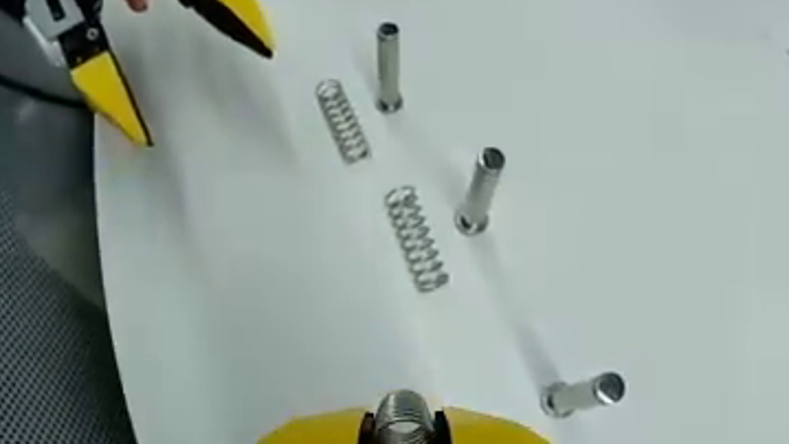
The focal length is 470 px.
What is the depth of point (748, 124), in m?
0.26
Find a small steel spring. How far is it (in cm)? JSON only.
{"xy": [405, 212], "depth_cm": 23.7}
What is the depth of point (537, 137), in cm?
25.7
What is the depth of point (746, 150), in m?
0.25
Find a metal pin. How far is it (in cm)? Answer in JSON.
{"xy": [473, 212], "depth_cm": 21.4}
